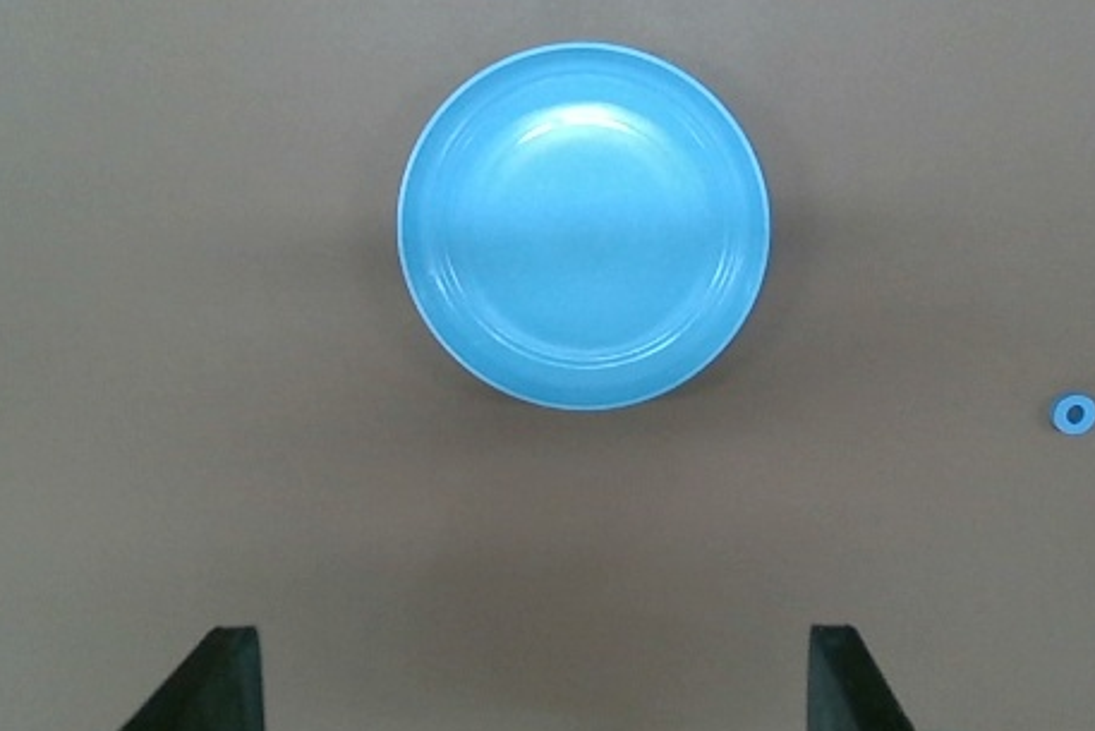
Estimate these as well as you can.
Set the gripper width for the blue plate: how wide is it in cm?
19.9 cm
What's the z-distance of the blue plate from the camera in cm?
51.3 cm
